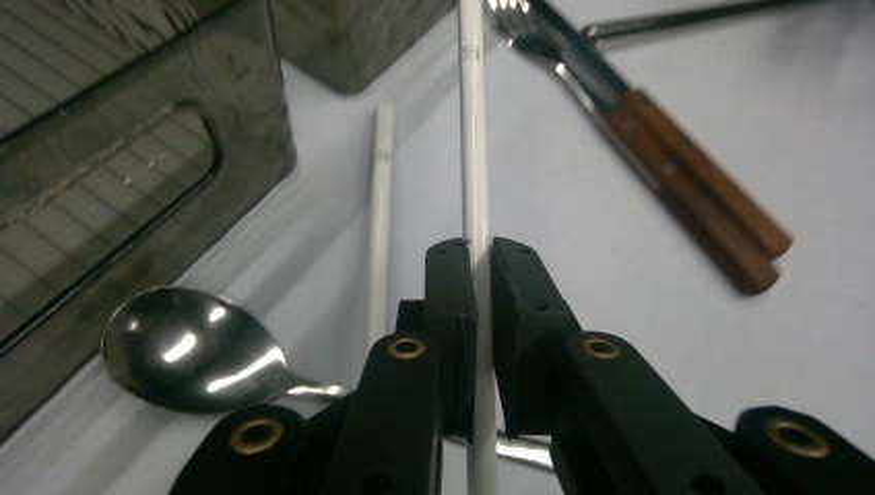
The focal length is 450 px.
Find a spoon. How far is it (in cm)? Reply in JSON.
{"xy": [192, 355], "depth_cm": 13.0}
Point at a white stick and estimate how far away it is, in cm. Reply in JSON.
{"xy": [475, 174], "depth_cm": 10.3}
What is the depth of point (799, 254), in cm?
19.6
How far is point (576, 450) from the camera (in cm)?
6.5
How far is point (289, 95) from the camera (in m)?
0.197
